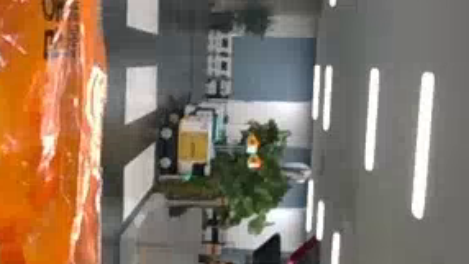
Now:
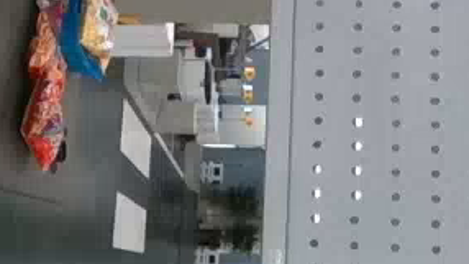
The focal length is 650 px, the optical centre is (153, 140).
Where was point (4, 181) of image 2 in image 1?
out of view
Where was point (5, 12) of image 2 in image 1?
out of view
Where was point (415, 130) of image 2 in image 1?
out of view
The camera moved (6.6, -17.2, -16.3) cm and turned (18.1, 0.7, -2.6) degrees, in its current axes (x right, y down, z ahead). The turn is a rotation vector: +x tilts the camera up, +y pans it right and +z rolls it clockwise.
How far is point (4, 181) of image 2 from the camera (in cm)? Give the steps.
Same point in image 1: out of view, so can't triangulate
Depth: about 134.2 cm
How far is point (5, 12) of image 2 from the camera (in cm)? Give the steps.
Same point in image 1: out of view, so can't triangulate
Depth: about 132.5 cm
